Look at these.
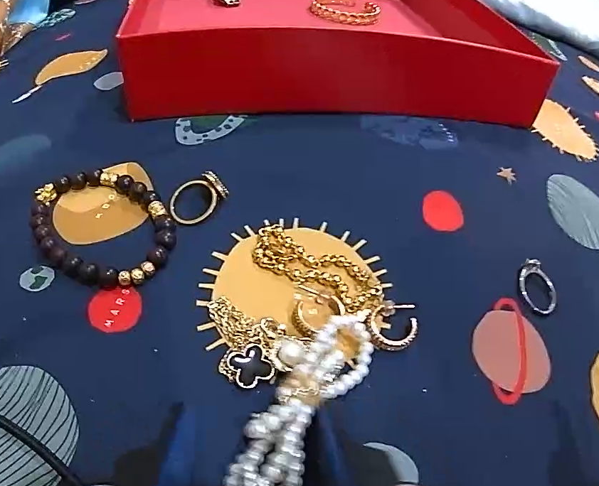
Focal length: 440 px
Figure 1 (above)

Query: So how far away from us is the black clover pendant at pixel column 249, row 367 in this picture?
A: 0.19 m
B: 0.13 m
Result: B
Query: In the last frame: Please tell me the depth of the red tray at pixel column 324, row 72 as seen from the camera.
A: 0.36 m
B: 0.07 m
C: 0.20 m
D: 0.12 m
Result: C
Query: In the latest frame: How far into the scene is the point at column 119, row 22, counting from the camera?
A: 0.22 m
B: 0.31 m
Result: B
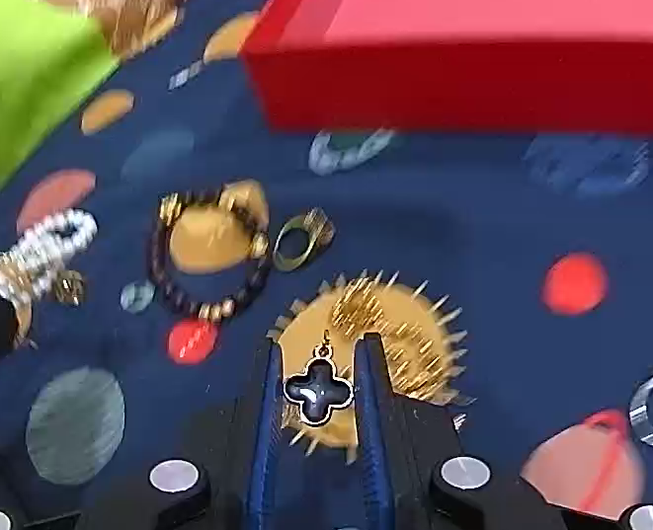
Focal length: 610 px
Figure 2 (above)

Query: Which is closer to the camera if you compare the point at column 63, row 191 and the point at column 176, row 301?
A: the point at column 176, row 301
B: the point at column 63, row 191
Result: A
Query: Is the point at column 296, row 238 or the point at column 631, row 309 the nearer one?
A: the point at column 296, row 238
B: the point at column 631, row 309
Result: B
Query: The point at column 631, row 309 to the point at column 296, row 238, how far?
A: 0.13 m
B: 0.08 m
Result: A
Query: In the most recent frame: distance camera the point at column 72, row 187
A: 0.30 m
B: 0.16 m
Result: A
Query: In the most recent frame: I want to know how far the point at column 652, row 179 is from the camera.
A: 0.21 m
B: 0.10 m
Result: A
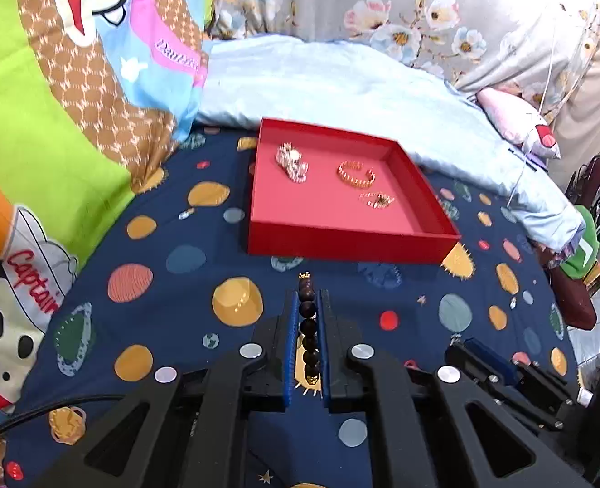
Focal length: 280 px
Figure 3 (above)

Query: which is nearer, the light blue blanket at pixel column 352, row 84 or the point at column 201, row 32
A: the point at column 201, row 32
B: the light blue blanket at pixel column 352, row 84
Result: A
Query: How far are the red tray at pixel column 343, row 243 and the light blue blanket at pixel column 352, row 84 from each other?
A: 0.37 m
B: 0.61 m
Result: B
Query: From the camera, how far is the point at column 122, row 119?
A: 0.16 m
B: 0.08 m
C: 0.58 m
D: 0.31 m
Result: D
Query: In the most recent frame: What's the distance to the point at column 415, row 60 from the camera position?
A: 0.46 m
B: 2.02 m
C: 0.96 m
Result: C
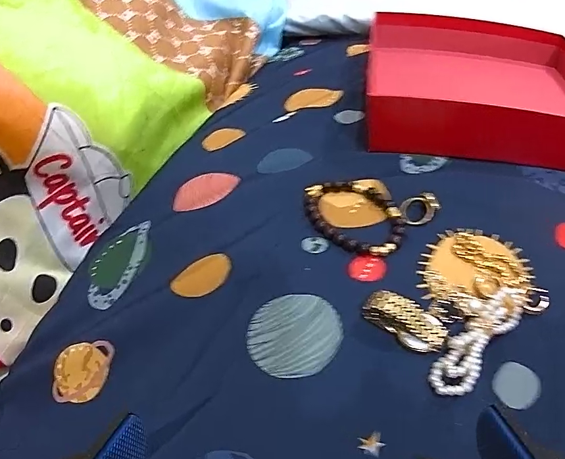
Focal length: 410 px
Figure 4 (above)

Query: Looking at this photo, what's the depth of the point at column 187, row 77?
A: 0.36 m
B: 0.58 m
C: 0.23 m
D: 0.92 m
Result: A
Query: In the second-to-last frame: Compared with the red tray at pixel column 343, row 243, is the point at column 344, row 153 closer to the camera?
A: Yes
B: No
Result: B
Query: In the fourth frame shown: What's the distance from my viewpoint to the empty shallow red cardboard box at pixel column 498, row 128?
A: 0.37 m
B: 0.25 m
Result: B
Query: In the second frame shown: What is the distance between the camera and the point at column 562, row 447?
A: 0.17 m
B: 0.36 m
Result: A
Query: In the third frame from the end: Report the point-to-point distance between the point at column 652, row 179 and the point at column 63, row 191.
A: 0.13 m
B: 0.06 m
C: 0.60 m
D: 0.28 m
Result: D
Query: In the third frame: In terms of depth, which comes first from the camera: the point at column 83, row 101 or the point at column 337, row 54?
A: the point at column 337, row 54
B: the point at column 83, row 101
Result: B
